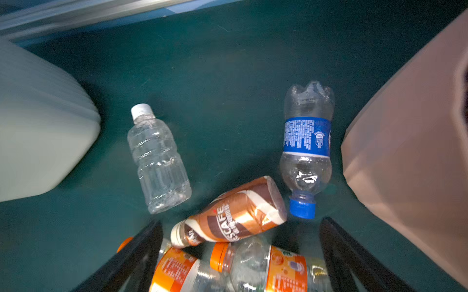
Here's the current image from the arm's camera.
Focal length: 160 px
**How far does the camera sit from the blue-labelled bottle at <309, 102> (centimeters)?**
20.0 centimeters

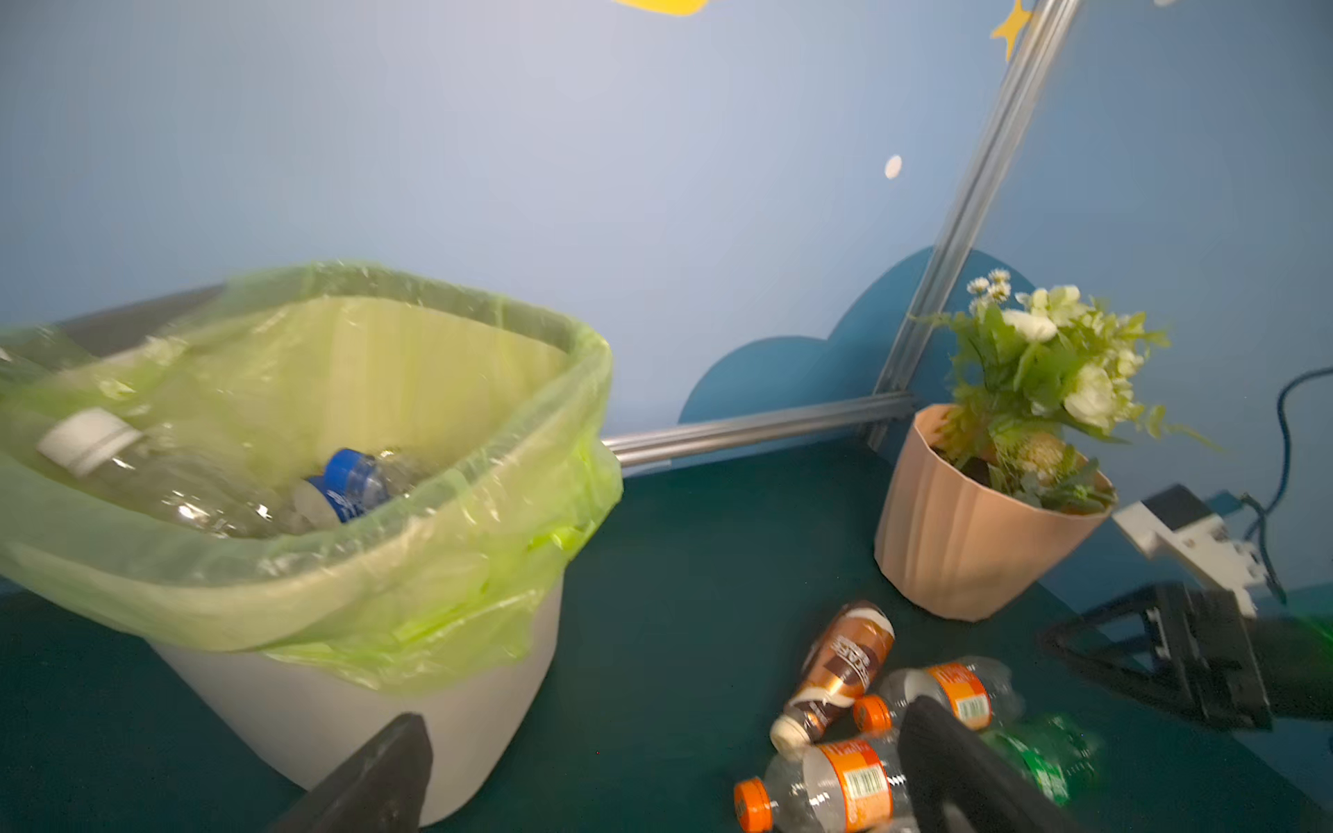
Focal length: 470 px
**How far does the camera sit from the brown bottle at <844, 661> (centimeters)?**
42.7 centimeters

